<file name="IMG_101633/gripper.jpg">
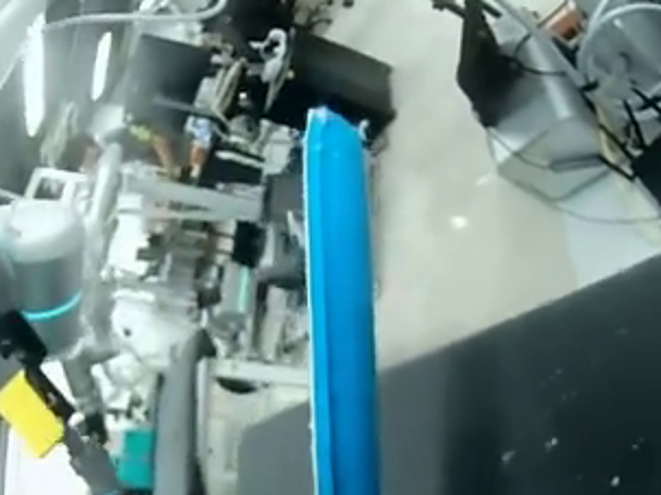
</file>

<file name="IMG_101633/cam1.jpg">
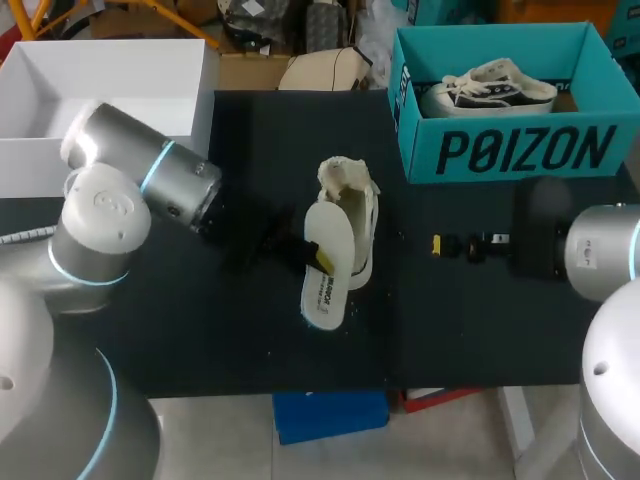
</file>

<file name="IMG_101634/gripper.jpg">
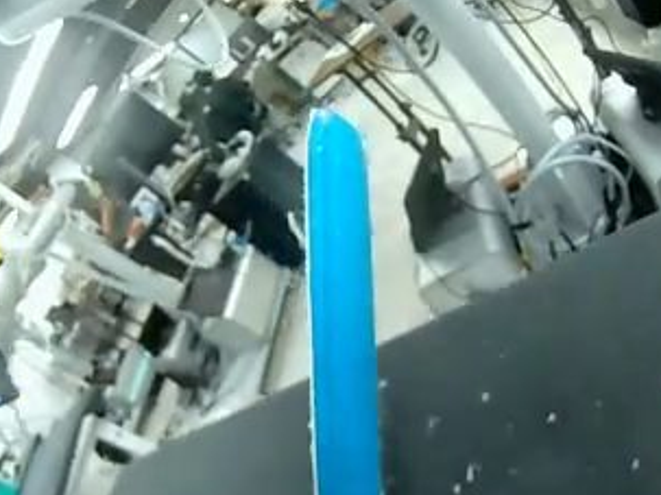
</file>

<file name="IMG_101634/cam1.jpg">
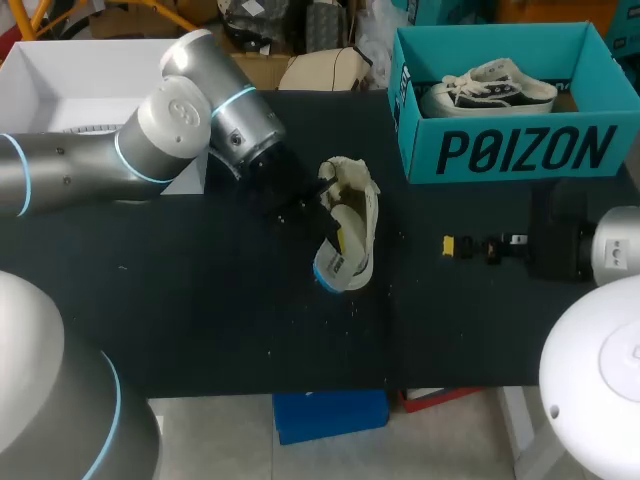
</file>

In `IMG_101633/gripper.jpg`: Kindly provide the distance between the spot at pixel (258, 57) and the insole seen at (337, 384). approx. 253.9 centimetres
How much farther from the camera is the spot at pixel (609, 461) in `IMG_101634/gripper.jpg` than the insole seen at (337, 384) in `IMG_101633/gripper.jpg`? 5.6 centimetres
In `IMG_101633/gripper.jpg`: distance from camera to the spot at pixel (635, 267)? approx. 16.9 centimetres
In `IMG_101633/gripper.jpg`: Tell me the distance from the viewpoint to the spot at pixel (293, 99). approx. 202.5 centimetres
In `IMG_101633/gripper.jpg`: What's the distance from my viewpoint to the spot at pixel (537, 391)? approx. 19.8 centimetres
